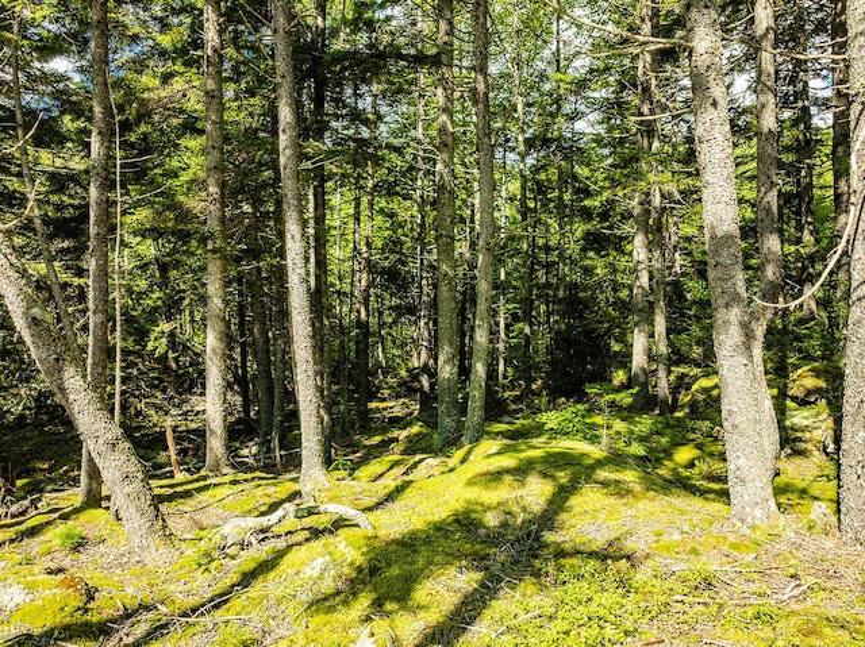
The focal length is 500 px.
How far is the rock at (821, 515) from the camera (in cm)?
428.9
